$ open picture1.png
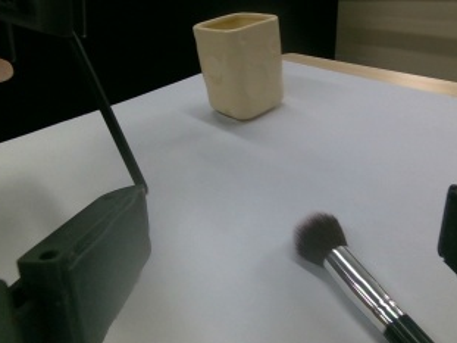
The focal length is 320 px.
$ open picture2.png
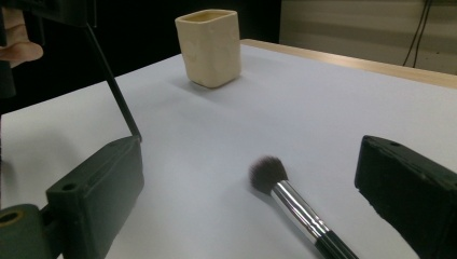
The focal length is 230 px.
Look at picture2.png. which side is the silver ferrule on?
Right

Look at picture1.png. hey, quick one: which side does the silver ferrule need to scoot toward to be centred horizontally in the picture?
Left

